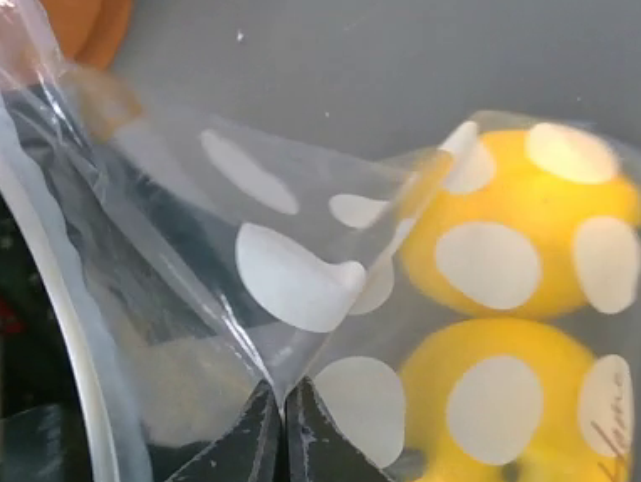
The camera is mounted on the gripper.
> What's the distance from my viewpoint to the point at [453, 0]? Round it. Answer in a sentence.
From the lens, the point at [453, 0] is about 31 cm away.
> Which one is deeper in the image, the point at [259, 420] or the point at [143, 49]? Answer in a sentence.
Ranking the point at [143, 49] and the point at [259, 420] by depth, the farther comes out as the point at [143, 49].
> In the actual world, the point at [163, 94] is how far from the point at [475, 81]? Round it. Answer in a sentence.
Going straight from the point at [163, 94] to the point at [475, 81] covers 18 cm.
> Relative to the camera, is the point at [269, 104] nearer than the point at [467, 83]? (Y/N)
N
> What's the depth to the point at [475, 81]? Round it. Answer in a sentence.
Seen from the camera, the point at [475, 81] lies at a depth of 29 cm.
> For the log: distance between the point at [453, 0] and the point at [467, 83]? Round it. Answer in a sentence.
Going straight from the point at [453, 0] to the point at [467, 83] covers 4 cm.
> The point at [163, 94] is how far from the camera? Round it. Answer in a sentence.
The photo places the point at [163, 94] at a depth of 39 cm.
